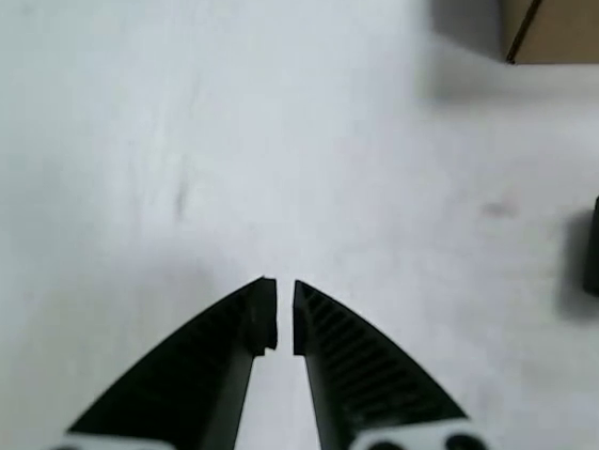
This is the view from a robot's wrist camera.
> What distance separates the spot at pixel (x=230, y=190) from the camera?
0.193 m
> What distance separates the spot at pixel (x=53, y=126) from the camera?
0.214 m
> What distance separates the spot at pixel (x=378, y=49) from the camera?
0.211 m
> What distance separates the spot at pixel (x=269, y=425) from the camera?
0.161 m
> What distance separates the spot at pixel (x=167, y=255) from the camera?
0.186 m
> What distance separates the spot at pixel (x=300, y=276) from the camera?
0.178 m
